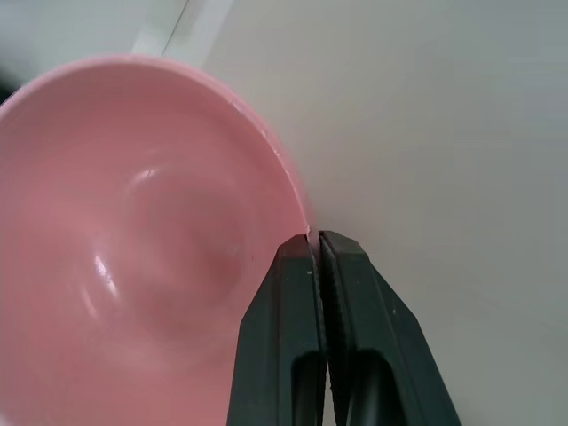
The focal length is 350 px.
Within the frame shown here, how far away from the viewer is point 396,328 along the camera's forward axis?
0.208 ft

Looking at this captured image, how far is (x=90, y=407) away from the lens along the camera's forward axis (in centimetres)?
14.0

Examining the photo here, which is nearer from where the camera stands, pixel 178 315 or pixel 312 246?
pixel 312 246

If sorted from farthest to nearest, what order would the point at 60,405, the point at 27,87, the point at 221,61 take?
1. the point at 221,61
2. the point at 60,405
3. the point at 27,87

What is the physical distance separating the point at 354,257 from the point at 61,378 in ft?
0.451

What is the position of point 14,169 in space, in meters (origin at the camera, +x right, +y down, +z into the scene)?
(-0.101, -0.018, 0.130)

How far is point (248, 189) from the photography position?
0.133 m

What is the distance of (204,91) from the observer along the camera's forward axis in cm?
9.7

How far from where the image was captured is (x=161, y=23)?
0.747 feet

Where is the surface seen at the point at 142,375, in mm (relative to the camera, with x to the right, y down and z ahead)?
(-60, 68, 148)

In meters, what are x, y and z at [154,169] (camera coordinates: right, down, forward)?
(-0.054, -0.020, 0.147)

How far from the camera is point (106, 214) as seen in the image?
155 mm

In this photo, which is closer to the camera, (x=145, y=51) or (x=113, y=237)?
(x=113, y=237)

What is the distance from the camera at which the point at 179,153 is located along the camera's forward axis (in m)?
0.139

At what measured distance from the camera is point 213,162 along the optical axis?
13.5cm

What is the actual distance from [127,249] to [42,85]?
7.5cm

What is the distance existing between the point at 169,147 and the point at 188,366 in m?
0.091

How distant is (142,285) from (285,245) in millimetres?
98

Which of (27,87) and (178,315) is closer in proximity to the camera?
(27,87)

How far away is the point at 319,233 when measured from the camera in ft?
0.311

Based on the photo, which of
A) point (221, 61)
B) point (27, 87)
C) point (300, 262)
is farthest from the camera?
point (221, 61)

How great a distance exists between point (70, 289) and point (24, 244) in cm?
2.7

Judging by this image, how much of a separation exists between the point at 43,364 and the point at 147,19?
0.215 metres
